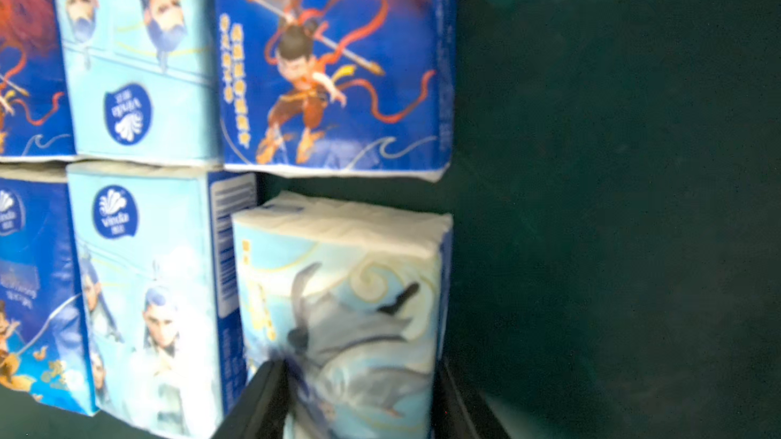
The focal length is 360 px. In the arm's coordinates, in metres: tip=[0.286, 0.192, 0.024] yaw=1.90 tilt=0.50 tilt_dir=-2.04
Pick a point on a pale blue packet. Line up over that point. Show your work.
Pale blue packet: at (347, 289)
Going straight down, the gripper lands at: (346, 389)
Offset right in the picture ≈ 0.005 m
Offset up in the picture ≈ 0.030 m
Picture right, in the arm's axes = (cos(yaw), sin(yaw)) = (cos(1.90), sin(1.90)) = (-0.323, 0.946)
Picture up, in the arm's axes = (-sin(yaw), cos(yaw)) = (-0.946, -0.323)
Move = offset right × picture right + offset up × picture up = 0.005 × (-0.323, 0.946) + 0.030 × (-0.946, -0.323) = (-0.030, -0.005) m
Goal = tip + move = (0.286, 0.192) + (-0.030, -0.005) = (0.256, 0.187) m
Distance to move = √((-0.030)² + (-0.005)²) = 0.030 m
Lined up before moving (within 0.02 m)? 0.030 ≥ 0.02, so no
